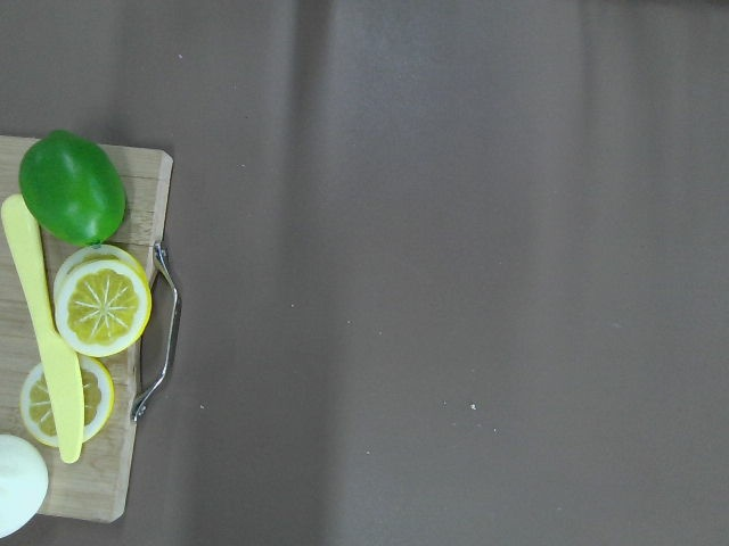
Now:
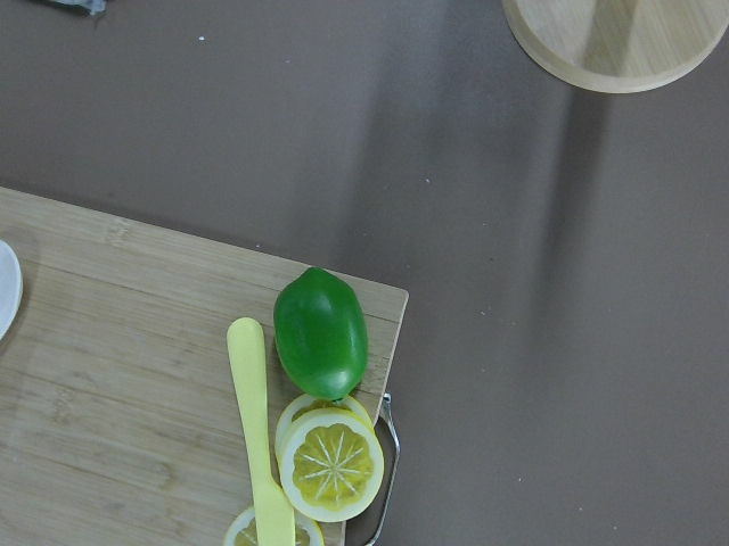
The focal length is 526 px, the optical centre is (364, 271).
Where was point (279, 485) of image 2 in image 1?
[59, 333]
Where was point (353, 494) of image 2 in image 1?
[124, 328]
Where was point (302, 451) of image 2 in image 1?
[74, 299]
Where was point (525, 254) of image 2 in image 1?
[275, 107]
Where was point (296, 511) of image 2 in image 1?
[79, 355]
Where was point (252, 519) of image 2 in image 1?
[42, 371]
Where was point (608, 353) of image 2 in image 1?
[358, 181]
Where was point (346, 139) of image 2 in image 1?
[103, 30]
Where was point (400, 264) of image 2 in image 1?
[164, 133]
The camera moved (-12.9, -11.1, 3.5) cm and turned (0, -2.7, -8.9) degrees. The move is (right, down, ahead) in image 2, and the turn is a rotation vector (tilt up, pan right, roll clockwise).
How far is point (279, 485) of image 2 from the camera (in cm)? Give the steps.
Same point in image 1: (59, 333)
Lens distortion: small
Corrected for the turn = (59, 333) rotated by (0, 2.7, 8.9) degrees = (85, 287)
Shift in y = 287 − 485 = -198 px
Pixels from centre = 287 − 271 = 16 px
Depth = (focal length × move down − pixels from centre × move ahead) / shift = (526 × (-11.1) − 16 × 3.5) / (-198) = (-5838.6 − 56) / (-198) = -5894.6 / (-198) = 29.8 cm
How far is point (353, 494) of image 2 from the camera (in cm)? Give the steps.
Same point in image 1: (124, 328)
Lens distortion: small
Corrected for the turn = (124, 328) rotated by (0, 2.7, 8.9) degrees = (147, 292)
Shift in x = 147 − 353 = -206 px
Pixels from centre = 147 − 364 = -217 px
Depth = (focal length × move right − pixels from centre × move ahead) / shift = (526 × (-12.9) − (-217) × 3.5) / (-206) = (-6785.4 − (-759.5)) / (-206) = -6025.9 / (-206) = 29.3 cm
